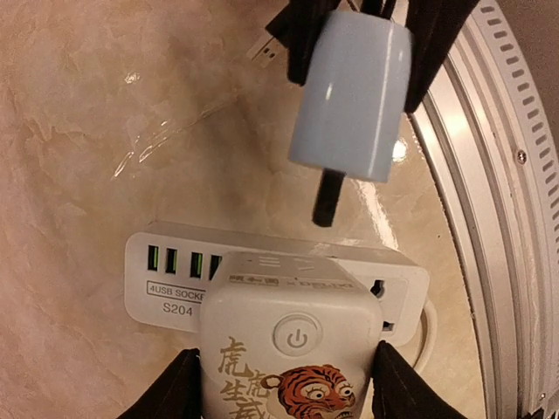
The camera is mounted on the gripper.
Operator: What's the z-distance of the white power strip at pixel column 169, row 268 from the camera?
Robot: 0.139 meters from the camera.
